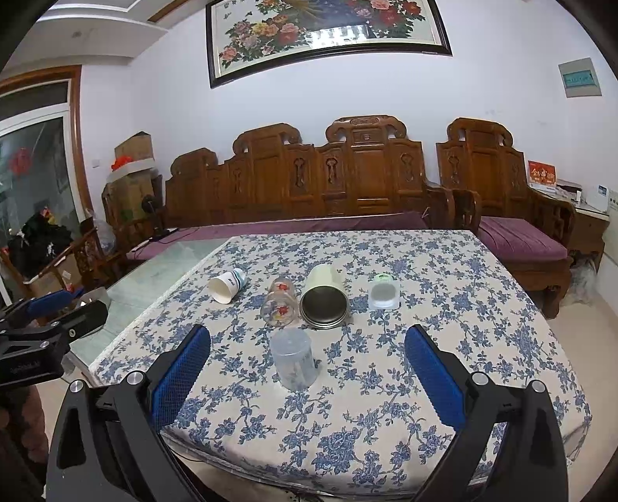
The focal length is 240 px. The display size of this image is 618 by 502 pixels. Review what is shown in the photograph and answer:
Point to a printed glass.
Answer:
(280, 304)

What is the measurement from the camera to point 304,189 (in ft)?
5.137

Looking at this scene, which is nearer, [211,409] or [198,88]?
[211,409]

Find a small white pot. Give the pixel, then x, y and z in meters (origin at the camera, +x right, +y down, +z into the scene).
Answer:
(383, 295), at (0.146, 0.086, 0.451)

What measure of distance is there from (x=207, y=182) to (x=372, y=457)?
6.439 feet

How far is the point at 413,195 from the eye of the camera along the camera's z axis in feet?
4.497

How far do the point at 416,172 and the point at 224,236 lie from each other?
50.02 inches

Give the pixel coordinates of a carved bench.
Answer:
(348, 181)

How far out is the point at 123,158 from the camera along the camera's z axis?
1.592 meters

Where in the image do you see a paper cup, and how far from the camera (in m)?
(227,284), 0.527 m

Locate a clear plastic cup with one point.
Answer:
[293, 363]

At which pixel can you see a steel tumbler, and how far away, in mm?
(323, 298), 454 mm

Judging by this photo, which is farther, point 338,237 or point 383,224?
point 383,224

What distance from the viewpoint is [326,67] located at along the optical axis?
4.207ft

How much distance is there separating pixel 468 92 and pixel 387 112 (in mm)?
622

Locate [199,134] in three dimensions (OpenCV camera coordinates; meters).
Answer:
(-0.899, -0.979, 1.687)

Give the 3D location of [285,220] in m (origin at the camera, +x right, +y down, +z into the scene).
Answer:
(-0.154, -0.201, 1.576)

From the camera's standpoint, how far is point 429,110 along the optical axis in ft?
4.016

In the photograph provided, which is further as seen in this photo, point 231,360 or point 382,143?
point 382,143

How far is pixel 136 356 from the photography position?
38.1 centimetres

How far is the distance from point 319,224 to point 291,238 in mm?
497

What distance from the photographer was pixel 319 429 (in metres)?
0.246

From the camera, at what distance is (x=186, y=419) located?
257 mm
